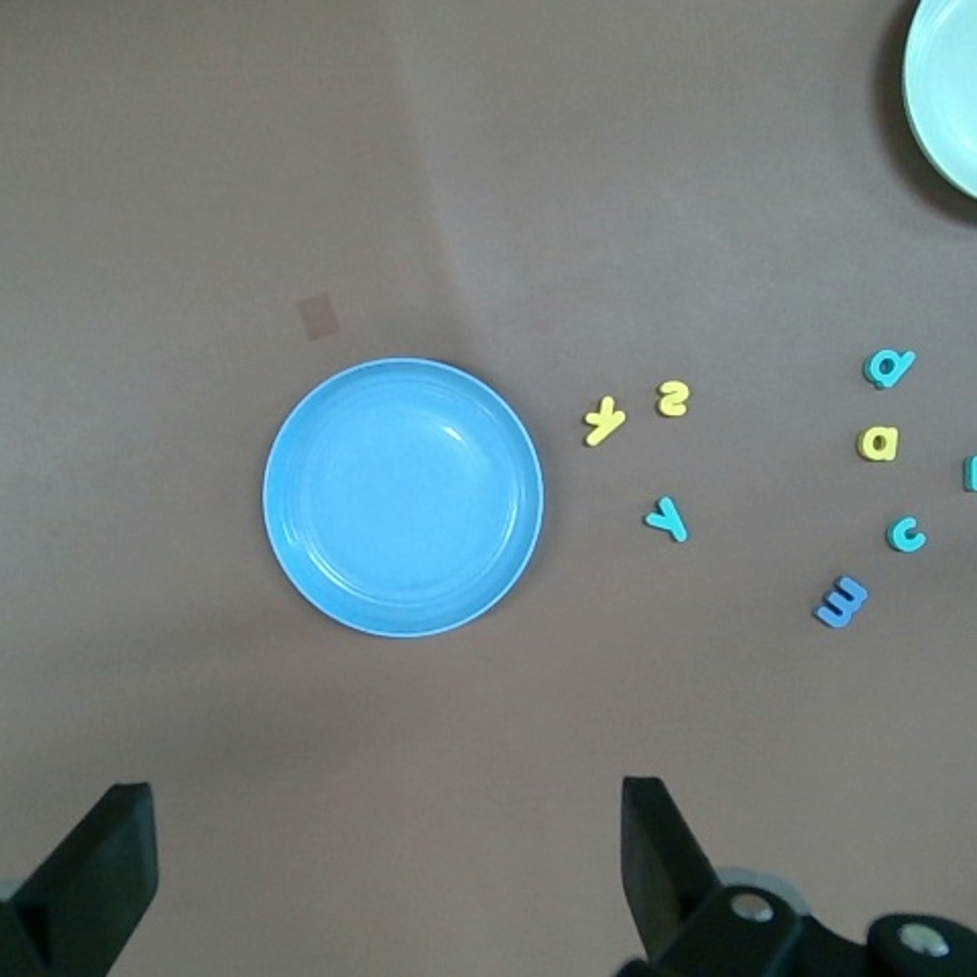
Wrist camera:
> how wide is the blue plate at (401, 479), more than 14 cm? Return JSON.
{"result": true}
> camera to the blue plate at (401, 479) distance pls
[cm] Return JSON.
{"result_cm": 57.3}
